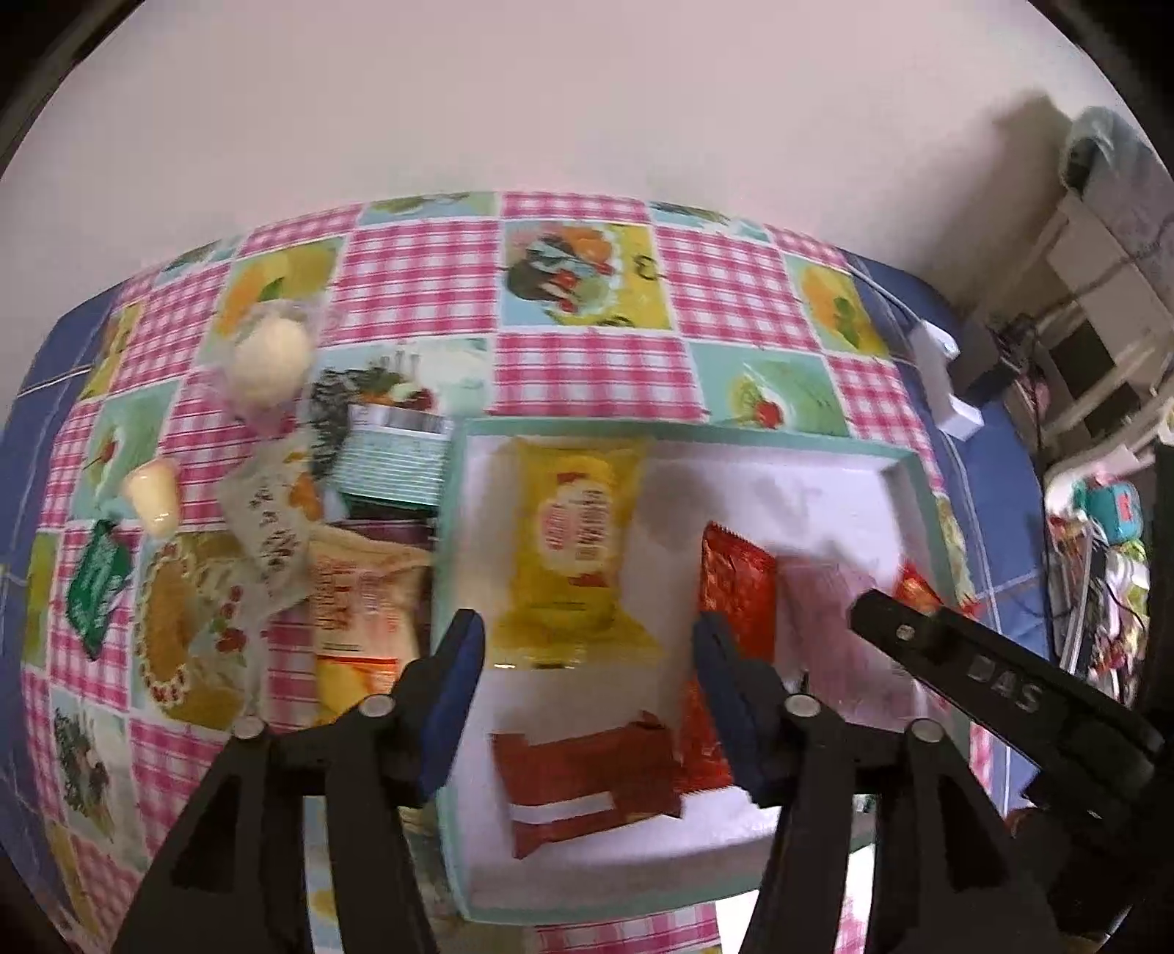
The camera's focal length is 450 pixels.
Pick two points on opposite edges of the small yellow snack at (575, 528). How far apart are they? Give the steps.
Physical size ≈ 9.2 cm
Edge pixels: (574, 664), (577, 447)
Apparent size = sqrt((577 - 574)^2 + (664 - 447)^2) = 217 px
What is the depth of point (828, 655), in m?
0.18
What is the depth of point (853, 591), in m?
0.18
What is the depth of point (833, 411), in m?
0.28
